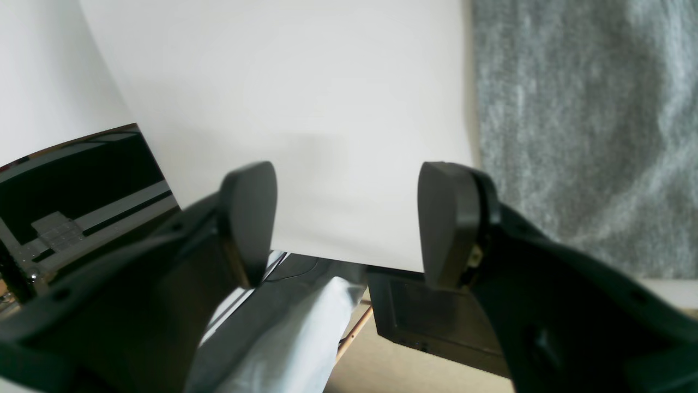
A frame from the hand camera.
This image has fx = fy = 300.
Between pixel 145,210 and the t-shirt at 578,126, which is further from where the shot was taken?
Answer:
pixel 145,210
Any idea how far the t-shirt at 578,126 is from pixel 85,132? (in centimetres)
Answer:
~58.8 centimetres
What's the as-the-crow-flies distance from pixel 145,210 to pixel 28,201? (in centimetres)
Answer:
~27.9 centimetres
